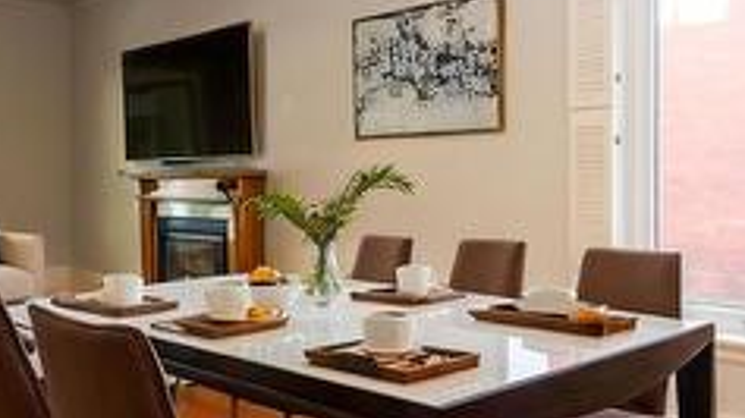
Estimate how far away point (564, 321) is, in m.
1.88
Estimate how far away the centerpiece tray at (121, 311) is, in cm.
215.4
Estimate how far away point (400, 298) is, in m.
2.35
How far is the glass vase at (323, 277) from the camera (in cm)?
228.7
